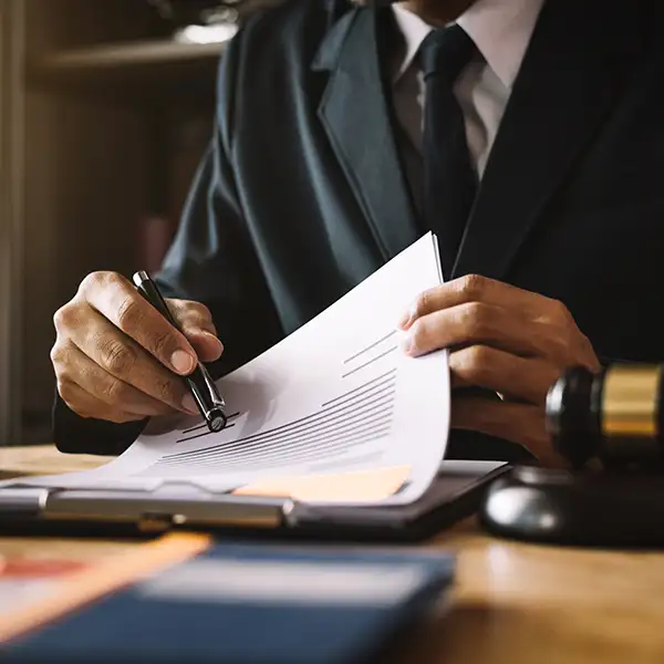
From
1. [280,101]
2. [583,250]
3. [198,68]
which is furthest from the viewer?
[198,68]

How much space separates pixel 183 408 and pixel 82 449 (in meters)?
0.22

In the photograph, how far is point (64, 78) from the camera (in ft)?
7.11

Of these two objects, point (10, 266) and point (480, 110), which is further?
point (10, 266)

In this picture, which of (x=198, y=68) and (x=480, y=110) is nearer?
(x=480, y=110)

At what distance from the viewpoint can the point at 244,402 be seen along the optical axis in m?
0.84

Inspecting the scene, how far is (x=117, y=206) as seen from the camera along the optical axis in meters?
2.26

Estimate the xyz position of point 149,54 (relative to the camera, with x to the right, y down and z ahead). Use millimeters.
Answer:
(-343, -522, 2002)

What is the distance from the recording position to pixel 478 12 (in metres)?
1.25

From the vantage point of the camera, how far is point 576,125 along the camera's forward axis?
119 centimetres

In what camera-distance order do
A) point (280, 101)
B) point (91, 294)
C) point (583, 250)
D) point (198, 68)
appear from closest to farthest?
point (91, 294)
point (583, 250)
point (280, 101)
point (198, 68)

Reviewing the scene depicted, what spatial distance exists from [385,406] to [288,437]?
82mm

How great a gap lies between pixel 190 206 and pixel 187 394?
59 cm

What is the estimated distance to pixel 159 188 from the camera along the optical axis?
2.30 meters

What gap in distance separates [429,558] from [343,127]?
0.98 metres

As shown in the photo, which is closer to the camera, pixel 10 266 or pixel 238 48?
pixel 238 48

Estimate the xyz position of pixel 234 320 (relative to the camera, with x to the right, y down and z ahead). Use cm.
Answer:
(-12, -1, 133)

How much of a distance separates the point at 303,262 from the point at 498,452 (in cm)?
36

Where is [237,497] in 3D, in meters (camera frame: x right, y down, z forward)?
(-0.05, 0.09, 0.55)

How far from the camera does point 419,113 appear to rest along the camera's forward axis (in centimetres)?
128

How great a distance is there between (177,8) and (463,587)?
1.86 metres

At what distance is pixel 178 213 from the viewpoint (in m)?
2.23

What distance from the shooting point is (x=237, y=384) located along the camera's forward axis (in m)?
0.88
